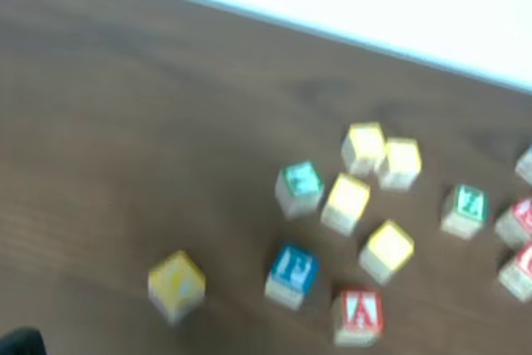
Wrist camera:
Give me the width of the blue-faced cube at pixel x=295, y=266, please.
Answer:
roughly 3.3cm
